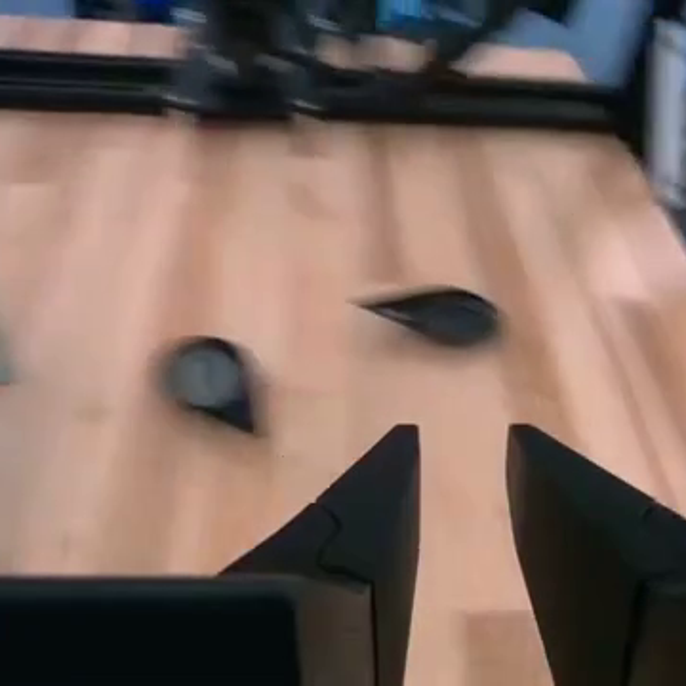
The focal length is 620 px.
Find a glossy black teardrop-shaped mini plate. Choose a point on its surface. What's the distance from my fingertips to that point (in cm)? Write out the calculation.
Where the fingertips would meet: at (467, 457), depth ≈ 11.0 cm
Glossy black teardrop-shaped mini plate: at (446, 313), depth ≈ 40.1 cm
Forward = object depth - fingertip depth = 40.1 - 11.0 = 29.1 cm
Right of the fingertips ≈ 1.4 cm
Down from the fingertips ≈ -4.2 cm
Straight-line distance = √(forward² + right² + down²) = √(29.1² + 1.4² + (-4.2)²) = 29.4 cm
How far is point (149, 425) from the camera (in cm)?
34.0
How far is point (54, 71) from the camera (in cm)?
55.3
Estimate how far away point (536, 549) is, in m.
0.088
